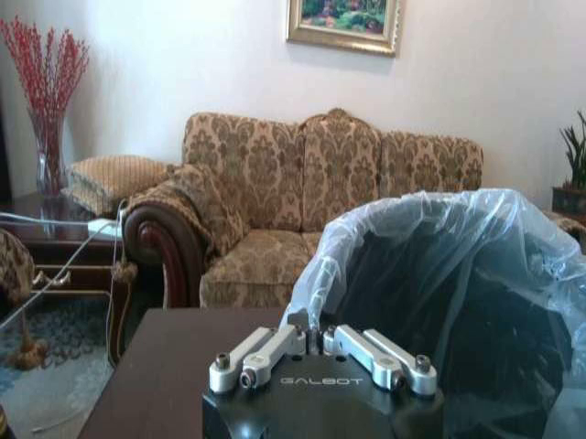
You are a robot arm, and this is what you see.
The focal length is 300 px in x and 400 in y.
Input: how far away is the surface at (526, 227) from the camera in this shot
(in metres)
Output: 0.226 metres
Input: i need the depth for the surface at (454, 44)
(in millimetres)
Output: 2316 millimetres
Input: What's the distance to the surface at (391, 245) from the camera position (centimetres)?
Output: 25.1 centimetres
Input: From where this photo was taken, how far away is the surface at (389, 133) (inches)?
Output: 83.0 inches
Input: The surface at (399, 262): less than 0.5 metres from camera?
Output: yes
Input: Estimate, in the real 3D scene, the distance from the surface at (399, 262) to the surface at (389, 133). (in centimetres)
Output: 200.2 centimetres
